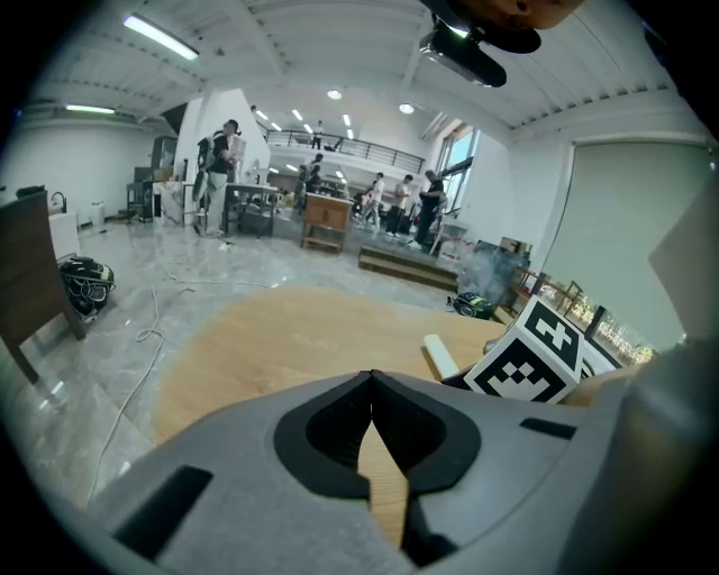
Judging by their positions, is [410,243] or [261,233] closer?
[261,233]

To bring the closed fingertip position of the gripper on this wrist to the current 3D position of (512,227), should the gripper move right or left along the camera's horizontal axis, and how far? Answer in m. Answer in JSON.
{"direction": "right", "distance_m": 2.054}

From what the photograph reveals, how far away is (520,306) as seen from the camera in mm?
1646

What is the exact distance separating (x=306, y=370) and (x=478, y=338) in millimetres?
437

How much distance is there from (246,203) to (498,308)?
4.088m

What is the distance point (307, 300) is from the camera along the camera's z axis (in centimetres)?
38.5

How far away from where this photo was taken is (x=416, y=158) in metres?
4.349

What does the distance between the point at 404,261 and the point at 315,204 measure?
4.805ft

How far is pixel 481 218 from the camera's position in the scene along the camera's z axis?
2622mm

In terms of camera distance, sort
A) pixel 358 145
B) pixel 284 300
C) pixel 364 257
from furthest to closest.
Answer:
pixel 358 145 → pixel 364 257 → pixel 284 300

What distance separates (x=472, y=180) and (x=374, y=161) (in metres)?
2.862

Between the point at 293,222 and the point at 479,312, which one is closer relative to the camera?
the point at 479,312

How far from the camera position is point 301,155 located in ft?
14.654

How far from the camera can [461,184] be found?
3.819m

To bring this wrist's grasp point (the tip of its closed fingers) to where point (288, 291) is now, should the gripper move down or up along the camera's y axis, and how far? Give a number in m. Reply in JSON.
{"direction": "up", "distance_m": 0.047}

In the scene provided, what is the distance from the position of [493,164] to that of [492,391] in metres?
3.912

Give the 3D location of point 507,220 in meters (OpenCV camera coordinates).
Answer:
(2.082, -1.021, 2.024)

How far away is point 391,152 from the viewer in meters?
4.319

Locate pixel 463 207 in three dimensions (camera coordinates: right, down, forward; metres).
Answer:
(2.080, -1.778, 3.214)

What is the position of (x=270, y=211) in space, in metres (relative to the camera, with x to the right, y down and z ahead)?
(-1.612, -1.284, 2.464)

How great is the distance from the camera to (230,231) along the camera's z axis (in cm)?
222.3

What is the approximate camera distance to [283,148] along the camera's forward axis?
4.339 metres

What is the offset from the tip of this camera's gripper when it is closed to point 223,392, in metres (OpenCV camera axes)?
(-0.186, 0.075, 0.044)

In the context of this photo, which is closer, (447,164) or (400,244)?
(400,244)

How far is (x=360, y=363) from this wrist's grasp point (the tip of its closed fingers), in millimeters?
170

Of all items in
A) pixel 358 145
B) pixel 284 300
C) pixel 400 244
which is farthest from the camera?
pixel 358 145

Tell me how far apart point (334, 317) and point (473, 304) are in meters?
1.591
